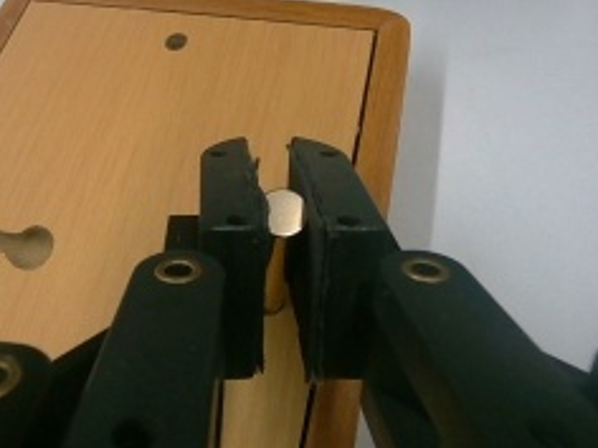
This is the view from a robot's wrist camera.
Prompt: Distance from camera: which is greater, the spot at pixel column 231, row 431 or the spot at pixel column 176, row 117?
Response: spot at pixel column 176, row 117

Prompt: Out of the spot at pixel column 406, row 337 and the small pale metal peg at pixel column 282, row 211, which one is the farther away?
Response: small pale metal peg at pixel column 282, row 211

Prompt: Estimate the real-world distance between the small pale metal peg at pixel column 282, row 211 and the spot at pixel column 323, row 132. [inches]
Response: 1.8

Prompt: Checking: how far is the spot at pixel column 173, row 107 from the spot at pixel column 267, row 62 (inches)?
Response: 1.0

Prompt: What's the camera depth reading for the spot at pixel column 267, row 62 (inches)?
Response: 5.4

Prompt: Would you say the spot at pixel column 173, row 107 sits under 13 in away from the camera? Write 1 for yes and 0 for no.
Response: 1

